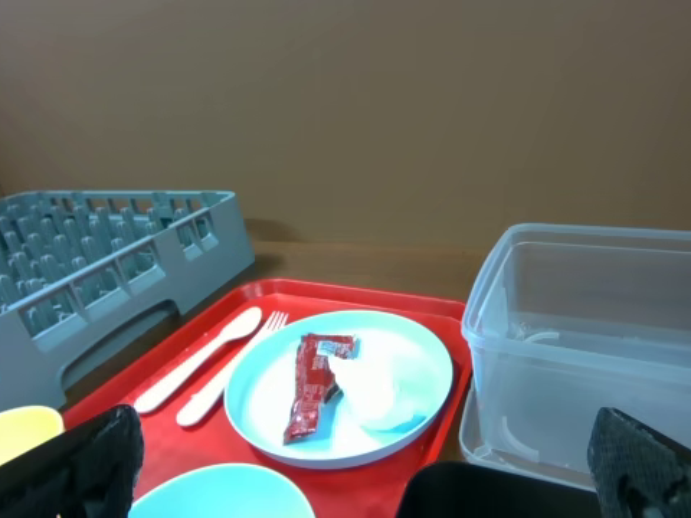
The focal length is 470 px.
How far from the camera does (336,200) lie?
0.673 m

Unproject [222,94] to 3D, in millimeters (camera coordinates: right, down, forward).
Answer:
(-176, -237, 675)

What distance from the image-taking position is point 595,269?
0.380m

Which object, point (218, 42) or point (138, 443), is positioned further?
point (218, 42)

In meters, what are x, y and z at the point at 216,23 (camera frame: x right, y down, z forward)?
(-0.173, -0.317, 0.631)

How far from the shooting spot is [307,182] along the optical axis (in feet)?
2.226

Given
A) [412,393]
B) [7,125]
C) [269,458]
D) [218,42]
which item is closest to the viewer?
[269,458]

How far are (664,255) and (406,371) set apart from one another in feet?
0.735

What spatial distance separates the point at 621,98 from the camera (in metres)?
0.478

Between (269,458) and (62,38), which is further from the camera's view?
(62,38)

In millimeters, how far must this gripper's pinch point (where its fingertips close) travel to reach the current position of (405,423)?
269

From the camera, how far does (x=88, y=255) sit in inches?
27.67

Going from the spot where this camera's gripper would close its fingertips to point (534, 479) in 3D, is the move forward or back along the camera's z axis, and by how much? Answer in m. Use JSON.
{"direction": "forward", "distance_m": 0.147}

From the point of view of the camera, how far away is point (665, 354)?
36.6cm

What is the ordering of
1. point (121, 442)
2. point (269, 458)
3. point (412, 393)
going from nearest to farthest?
point (121, 442), point (269, 458), point (412, 393)

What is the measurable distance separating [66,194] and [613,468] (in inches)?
34.63

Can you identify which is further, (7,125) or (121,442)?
(7,125)

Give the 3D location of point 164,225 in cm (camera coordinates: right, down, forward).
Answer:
(-26.8, -5.1, 70.7)

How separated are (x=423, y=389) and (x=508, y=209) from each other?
302 millimetres

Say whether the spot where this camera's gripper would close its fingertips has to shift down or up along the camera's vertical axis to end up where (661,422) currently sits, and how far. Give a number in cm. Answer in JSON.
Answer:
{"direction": "down", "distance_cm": 4.9}

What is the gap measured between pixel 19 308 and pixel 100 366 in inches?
4.16

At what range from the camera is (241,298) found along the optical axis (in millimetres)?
557

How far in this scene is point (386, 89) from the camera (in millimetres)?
576

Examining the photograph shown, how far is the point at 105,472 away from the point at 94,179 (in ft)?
2.937

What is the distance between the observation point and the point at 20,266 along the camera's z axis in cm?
68.5

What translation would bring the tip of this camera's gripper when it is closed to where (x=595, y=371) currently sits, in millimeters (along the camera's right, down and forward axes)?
(124, 24, 138)

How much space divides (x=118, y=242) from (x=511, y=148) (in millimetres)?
557
